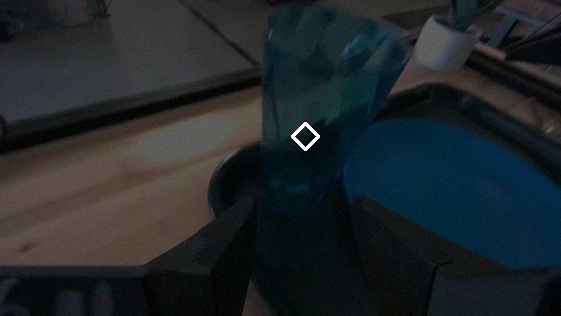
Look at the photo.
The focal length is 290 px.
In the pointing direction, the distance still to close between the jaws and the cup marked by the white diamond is 0.082 meters.
